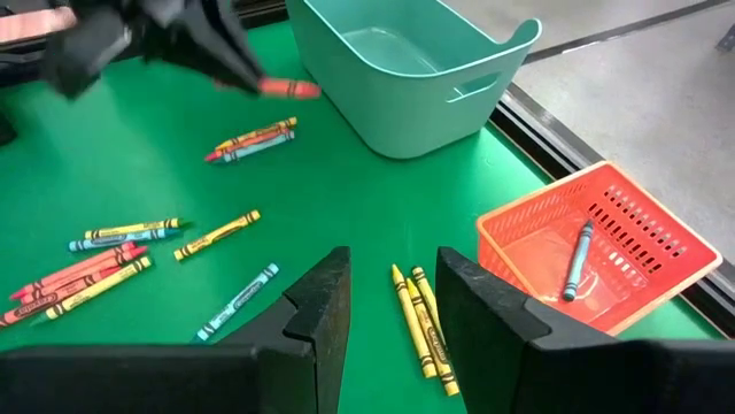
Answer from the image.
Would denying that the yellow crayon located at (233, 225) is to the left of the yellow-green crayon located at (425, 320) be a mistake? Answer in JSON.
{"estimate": "yes"}

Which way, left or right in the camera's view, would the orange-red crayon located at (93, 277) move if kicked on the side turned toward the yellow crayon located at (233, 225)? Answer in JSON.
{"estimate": "left"}

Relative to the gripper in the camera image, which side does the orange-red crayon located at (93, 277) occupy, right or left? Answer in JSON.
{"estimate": "left"}

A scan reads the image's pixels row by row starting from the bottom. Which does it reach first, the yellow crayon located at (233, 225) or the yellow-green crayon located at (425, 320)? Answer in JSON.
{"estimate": "the yellow-green crayon"}

